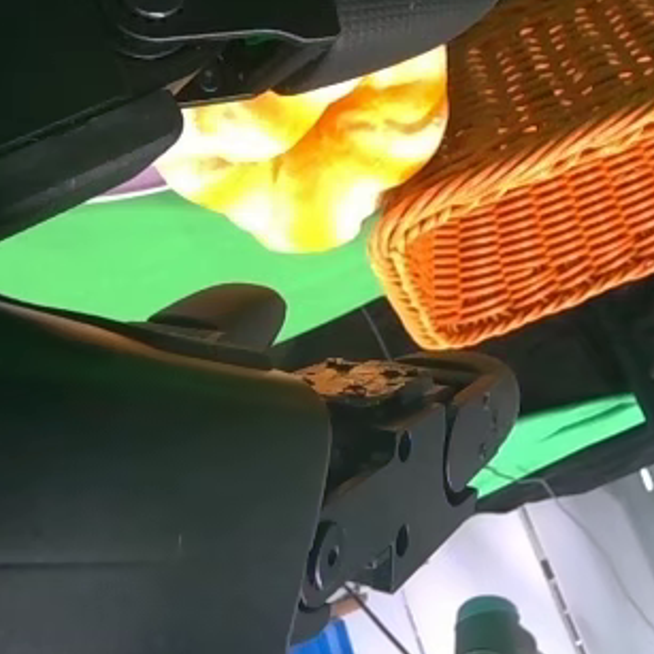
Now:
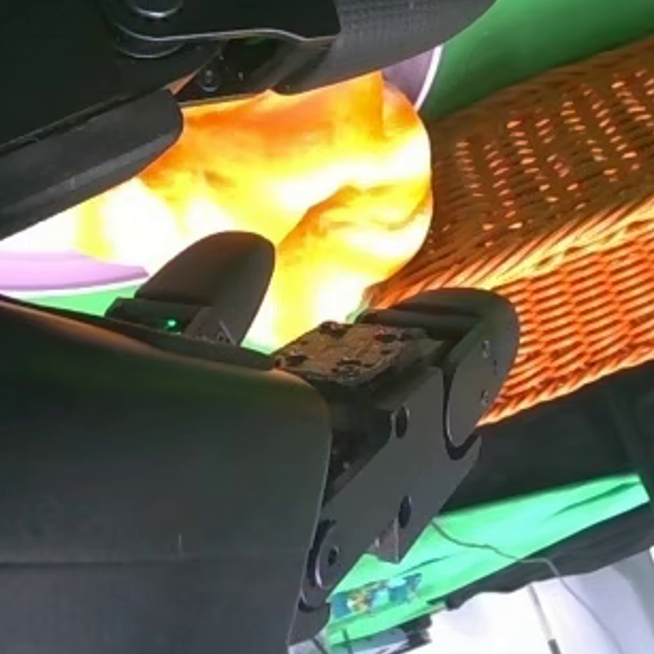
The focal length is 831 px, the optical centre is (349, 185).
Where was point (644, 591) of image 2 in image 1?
[634, 510]
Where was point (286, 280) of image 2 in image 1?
[302, 180]
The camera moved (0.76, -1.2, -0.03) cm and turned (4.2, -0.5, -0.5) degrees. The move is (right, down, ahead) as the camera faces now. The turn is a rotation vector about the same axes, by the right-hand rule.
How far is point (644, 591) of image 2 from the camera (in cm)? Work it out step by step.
Match in image 1: (634, 510)
Lens distortion: small
Without the rotation = (634, 510) rotated by (-4.2, 0.5, 0.5) degrees = (648, 586)
Disparity in y = 586 - 591 = -5 px, too small to triangulate
Depth by eye ≈ 156.3 cm
